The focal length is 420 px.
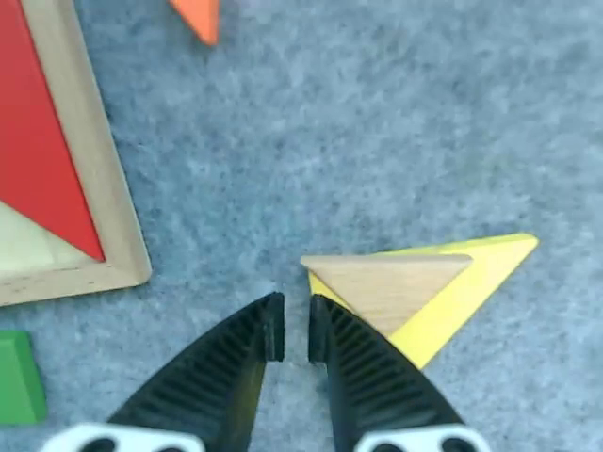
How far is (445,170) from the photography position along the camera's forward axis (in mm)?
129

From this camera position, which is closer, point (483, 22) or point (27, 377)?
point (483, 22)

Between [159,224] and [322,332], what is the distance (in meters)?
0.06

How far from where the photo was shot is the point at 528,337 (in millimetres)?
143

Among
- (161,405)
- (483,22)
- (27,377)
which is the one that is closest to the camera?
(161,405)

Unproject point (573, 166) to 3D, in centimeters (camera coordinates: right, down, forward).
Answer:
(7.7, -1.8, 12.6)

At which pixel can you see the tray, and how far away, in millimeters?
(98, 187), 128 millimeters

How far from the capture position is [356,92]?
0.12 m

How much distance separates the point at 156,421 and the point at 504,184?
112 mm

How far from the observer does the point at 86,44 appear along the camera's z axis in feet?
0.40

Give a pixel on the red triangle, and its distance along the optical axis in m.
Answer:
(28, 141), 0.123 m

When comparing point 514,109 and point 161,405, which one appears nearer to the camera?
point 161,405

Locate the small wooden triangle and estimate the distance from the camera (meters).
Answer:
(381,281), 0.129 meters

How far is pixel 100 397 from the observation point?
0.16m

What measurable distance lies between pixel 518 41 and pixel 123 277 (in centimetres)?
13.6

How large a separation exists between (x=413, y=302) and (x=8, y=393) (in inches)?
5.70

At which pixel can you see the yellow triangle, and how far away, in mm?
(455, 300), 133 mm

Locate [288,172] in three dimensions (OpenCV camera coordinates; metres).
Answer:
(-0.007, -0.017, 0.131)

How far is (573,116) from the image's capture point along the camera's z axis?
0.12m

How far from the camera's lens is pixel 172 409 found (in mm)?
81

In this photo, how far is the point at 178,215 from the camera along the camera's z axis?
0.448ft
